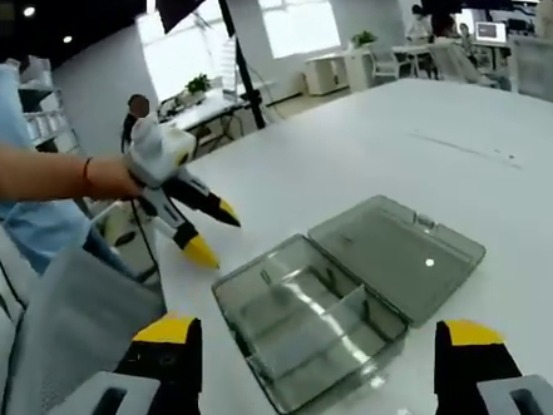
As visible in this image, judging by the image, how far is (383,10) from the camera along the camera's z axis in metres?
4.674

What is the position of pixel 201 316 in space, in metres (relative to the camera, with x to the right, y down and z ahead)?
(-0.094, 0.129, 0.292)

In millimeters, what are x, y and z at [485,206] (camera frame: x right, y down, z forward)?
(279, -1, 276)

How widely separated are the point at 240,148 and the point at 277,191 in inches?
13.45

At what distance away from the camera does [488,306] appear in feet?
0.577

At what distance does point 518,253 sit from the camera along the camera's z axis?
199 mm

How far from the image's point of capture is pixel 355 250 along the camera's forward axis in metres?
0.268

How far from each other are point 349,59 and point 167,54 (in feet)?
10.441

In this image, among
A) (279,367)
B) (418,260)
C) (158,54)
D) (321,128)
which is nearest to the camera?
(279,367)

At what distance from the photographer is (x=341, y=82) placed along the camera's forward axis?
15.020ft

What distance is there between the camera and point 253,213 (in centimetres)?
44.3

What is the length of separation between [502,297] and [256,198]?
411 mm

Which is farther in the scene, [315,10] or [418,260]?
[315,10]

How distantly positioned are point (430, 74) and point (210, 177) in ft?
12.628

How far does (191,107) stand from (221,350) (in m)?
2.844

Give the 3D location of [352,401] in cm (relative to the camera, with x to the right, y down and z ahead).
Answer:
(5.4, 15.6, 16.3)

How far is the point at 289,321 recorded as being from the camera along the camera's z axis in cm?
25.1

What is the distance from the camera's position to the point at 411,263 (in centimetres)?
23.0

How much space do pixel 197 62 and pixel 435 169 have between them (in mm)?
4900

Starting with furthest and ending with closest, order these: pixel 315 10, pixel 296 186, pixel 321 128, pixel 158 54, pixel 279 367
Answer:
pixel 315 10 > pixel 158 54 > pixel 321 128 > pixel 296 186 > pixel 279 367

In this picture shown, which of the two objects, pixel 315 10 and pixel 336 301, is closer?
pixel 336 301

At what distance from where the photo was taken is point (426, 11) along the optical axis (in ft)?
8.156
